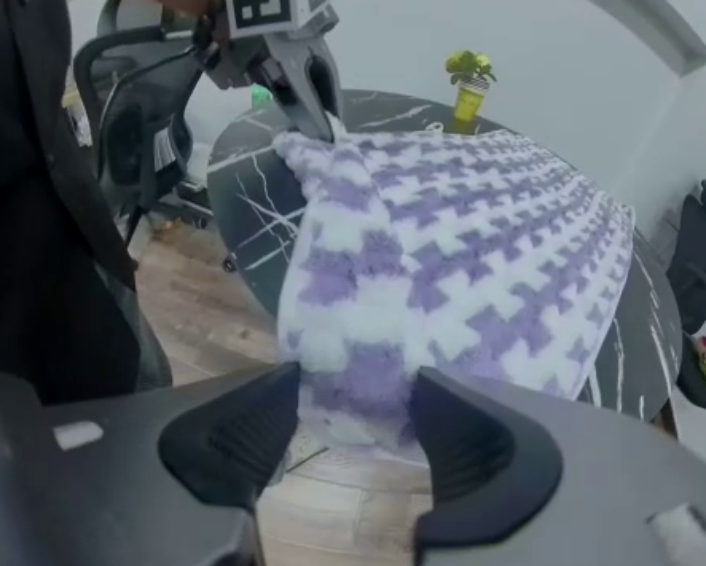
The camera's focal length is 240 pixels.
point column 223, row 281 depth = 945 millimeters.
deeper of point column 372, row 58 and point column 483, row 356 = Point column 372, row 58.
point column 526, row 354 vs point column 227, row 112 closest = Point column 526, row 354.
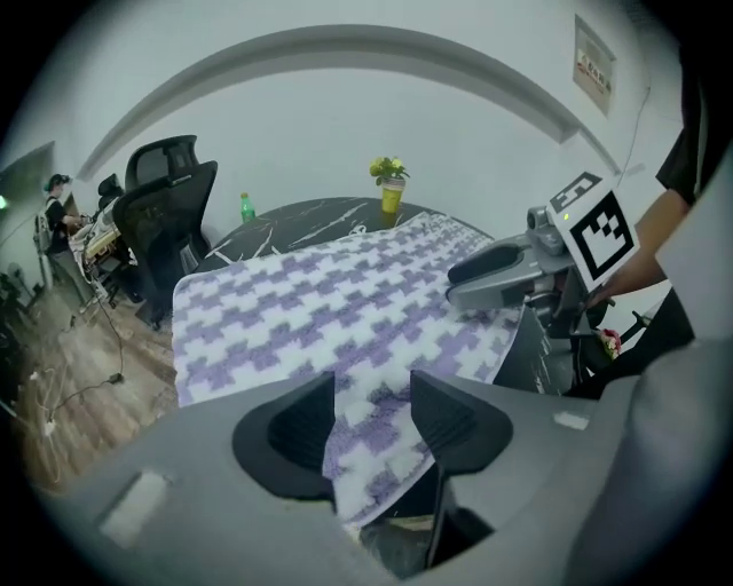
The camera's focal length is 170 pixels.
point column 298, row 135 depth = 672 millimeters.
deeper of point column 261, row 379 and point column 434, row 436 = Point column 261, row 379.
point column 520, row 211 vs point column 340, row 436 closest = Point column 340, row 436.
